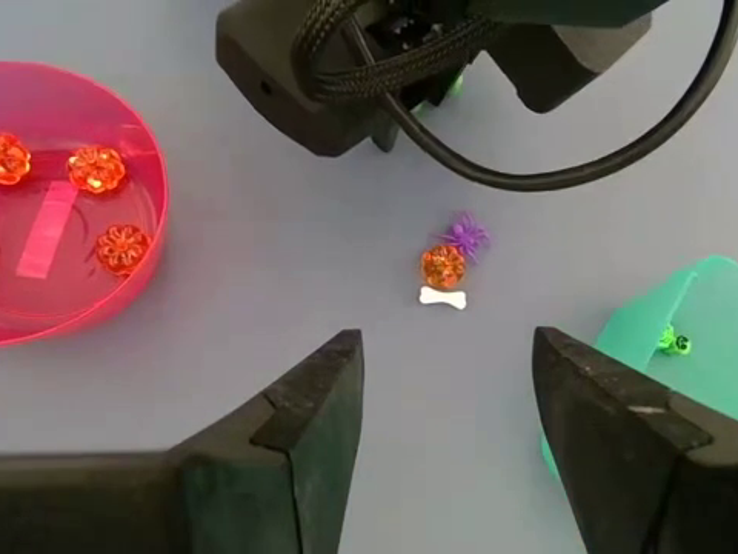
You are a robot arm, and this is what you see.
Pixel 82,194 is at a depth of 251 mm.
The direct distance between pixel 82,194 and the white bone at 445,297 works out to 187 mm.
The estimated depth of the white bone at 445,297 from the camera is 263 mm.
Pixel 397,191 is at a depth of 281 mm.
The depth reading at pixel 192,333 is 244 mm.
